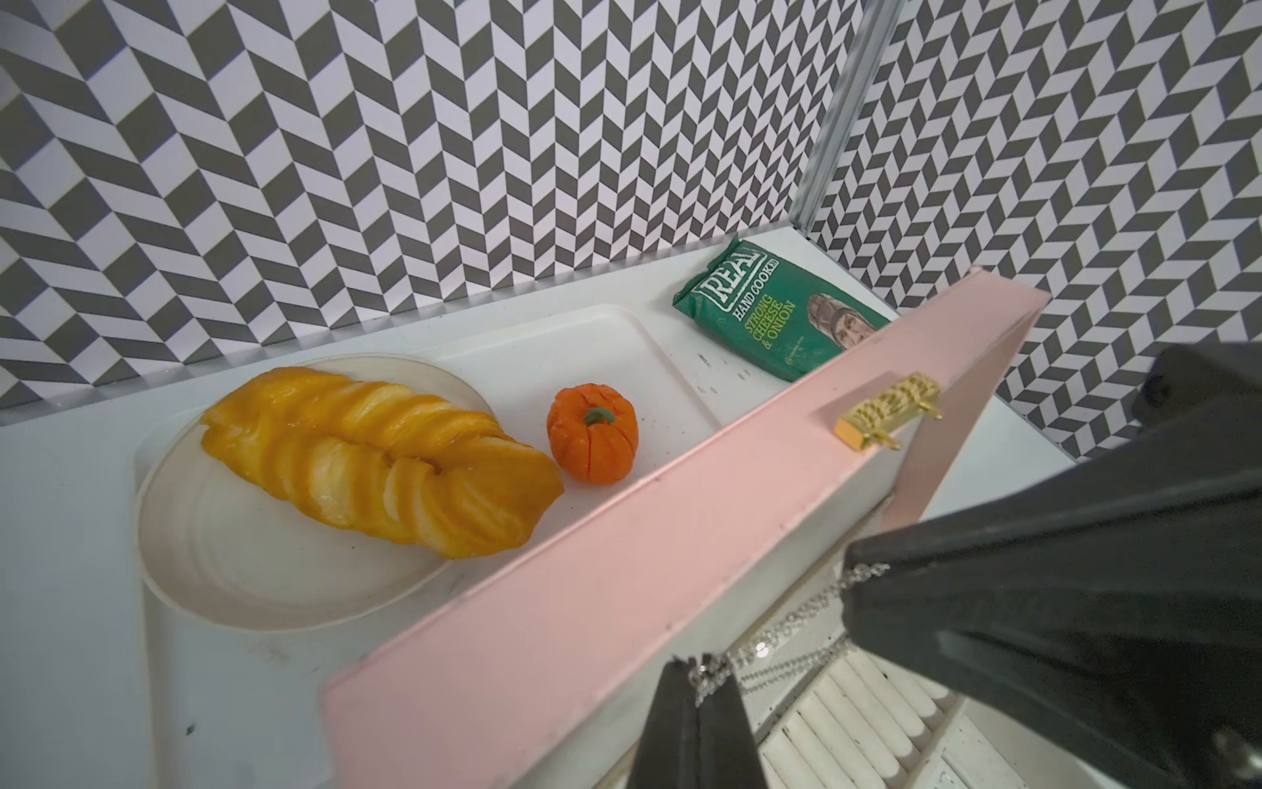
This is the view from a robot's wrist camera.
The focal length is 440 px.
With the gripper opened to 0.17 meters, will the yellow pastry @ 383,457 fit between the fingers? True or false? True.
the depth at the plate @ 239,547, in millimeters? 278 millimeters.
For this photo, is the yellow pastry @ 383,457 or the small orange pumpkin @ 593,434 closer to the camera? The yellow pastry.
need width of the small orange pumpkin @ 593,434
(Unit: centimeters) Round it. 7 centimeters.
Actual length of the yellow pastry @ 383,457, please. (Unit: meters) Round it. 0.24 meters.
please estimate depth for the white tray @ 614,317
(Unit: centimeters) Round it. 48 centimeters.
